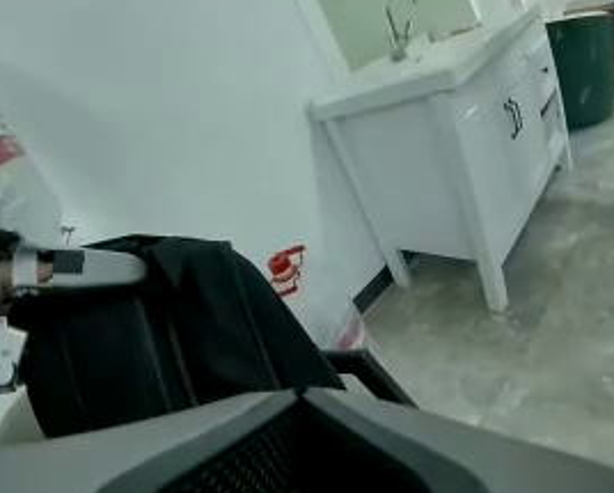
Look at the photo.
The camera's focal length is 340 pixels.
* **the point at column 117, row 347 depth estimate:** 25.9 cm
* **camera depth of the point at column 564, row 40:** 140.5 cm
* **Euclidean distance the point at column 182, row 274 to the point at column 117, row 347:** 8.1 cm
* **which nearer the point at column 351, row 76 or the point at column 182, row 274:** the point at column 182, row 274
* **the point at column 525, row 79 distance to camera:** 104.2 cm
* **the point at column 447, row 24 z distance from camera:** 170.1 cm
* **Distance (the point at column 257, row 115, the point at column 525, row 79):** 95.5 cm
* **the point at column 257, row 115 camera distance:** 101.4 cm
